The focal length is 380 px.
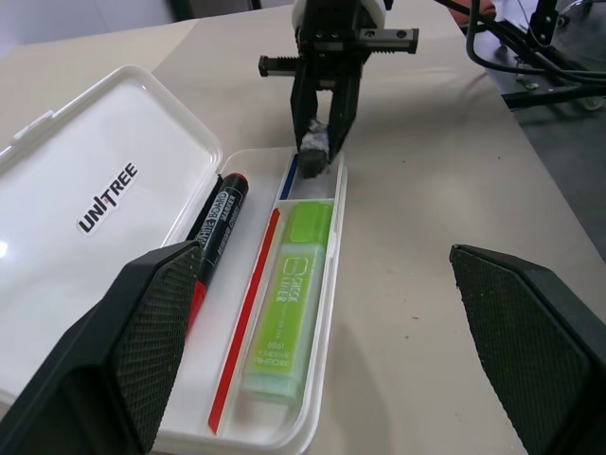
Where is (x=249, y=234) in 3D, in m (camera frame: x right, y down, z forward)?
(-0.032, 0.004, 0.229)

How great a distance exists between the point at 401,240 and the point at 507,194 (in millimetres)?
77

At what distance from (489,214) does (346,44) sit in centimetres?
13.4

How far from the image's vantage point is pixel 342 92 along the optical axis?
23.7 centimetres

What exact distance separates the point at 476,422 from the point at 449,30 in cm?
43.9

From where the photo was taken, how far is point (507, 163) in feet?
0.820

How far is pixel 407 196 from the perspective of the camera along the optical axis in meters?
0.239

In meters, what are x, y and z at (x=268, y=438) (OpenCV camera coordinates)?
(-0.012, 0.076, 0.133)

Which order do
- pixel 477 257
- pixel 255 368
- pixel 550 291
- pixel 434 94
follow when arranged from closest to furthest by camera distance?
pixel 550 291 < pixel 477 257 < pixel 255 368 < pixel 434 94

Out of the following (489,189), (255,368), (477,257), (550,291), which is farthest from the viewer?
(489,189)

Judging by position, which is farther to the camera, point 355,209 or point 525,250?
point 355,209

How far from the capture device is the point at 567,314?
0.207 ft

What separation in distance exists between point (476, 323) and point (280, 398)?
0.085 m

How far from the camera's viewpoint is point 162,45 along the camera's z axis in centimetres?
57.1

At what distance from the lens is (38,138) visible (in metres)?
0.180

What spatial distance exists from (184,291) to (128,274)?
1.8cm

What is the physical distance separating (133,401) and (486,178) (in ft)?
0.786

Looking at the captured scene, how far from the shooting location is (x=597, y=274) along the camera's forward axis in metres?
0.175

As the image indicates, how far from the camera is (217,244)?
0.209 m

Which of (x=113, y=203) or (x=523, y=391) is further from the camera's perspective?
(x=113, y=203)

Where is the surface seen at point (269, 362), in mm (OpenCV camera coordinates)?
(-13, 56, 154)

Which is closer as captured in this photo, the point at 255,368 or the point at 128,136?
the point at 255,368

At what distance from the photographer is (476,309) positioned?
0.090 meters
